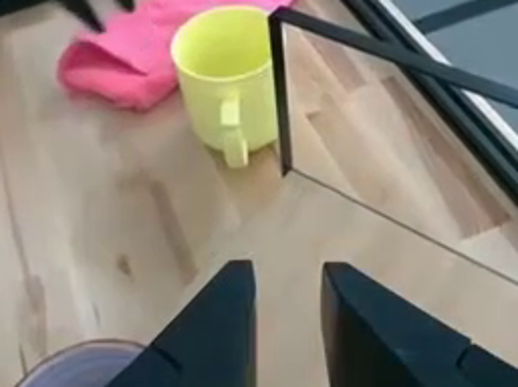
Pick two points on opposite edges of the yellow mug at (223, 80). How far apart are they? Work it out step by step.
Physical span ~ 12.3 cm
Edge pixels: (217, 9), (232, 165)
Span in pixels = sqrt((232 - 217)**2 + (165 - 9)**2) = 157 px
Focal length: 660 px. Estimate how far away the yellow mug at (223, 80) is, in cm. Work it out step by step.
Distance = focal length * physical span / span in pixels = 660 * 12.3 / 157 = 51.7 cm
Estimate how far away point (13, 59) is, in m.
0.657
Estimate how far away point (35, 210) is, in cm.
52.4
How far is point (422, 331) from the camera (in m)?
0.079
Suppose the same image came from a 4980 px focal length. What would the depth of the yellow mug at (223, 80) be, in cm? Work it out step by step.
Distance = focal length * physical span / span in pixels = 4980 * 12.3 / 157 = 390.2 cm
